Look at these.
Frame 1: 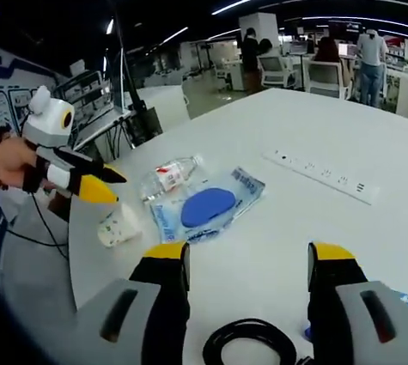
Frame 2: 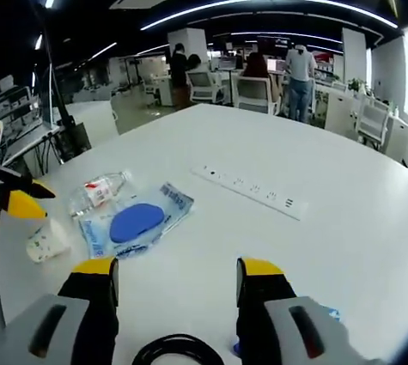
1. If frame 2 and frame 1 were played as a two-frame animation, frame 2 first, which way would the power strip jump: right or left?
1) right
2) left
1
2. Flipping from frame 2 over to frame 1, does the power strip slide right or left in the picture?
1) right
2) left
1
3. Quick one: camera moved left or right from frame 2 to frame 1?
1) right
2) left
2
